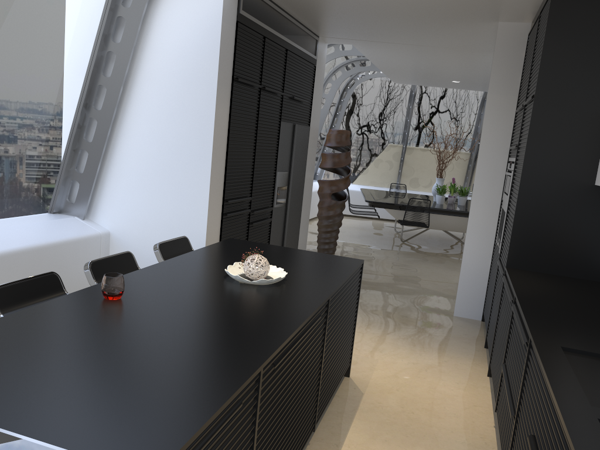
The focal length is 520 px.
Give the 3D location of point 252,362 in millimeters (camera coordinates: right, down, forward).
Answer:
(-163, 470, 1768)

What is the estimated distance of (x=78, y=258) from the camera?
4395 mm

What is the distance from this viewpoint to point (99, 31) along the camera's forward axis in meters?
4.34

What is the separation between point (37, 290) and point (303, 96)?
4.38 meters

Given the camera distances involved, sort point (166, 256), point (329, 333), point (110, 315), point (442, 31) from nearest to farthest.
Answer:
point (110, 315) < point (329, 333) < point (166, 256) < point (442, 31)

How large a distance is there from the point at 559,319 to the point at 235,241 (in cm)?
213

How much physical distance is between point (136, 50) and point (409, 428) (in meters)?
3.63

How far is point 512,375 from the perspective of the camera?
2794 millimetres

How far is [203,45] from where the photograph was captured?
422cm

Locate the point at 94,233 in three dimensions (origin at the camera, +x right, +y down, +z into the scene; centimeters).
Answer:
(-180, 7, 455)

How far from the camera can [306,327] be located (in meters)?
2.31

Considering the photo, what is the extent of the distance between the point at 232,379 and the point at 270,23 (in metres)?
5.17

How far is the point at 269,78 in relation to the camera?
17.1 ft

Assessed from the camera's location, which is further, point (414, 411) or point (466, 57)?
point (466, 57)

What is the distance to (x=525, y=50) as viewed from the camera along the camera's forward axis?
4.86 meters

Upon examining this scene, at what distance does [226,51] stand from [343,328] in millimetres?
2485

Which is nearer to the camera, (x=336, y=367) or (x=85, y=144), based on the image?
(x=336, y=367)

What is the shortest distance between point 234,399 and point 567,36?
3314mm

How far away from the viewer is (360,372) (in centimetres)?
378

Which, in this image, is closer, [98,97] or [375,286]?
[98,97]

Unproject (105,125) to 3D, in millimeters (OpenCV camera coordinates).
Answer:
(-1690, -862, 4508)

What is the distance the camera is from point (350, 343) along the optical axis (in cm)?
352

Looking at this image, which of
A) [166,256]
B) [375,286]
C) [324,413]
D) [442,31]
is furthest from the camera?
[375,286]
